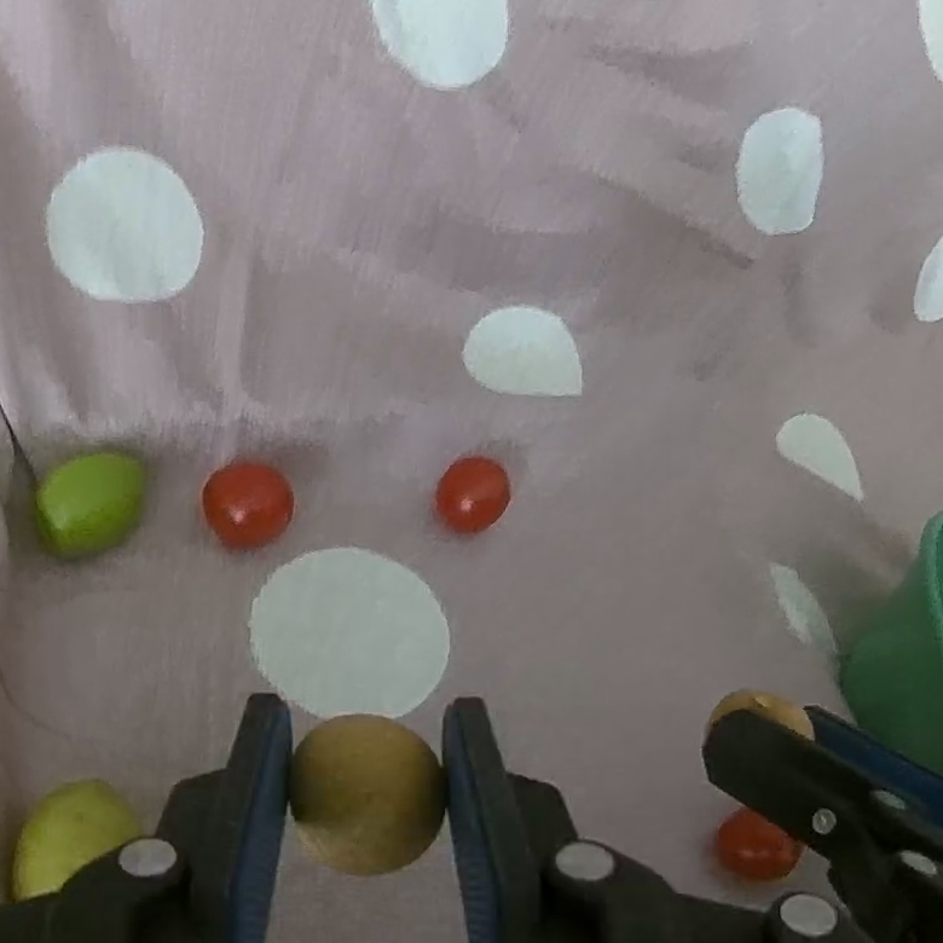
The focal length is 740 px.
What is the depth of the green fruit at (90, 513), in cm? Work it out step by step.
True size: about 3.4 cm
Edges: (90, 453), (90, 555)
Size in pixels = 555 - 453 = 102 px
Depth = focal length * true size / size in pixels = 740 * 3.4 / 102 = 24.7 cm
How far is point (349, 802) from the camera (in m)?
0.108
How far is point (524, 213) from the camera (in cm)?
31.2
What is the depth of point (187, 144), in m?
0.271
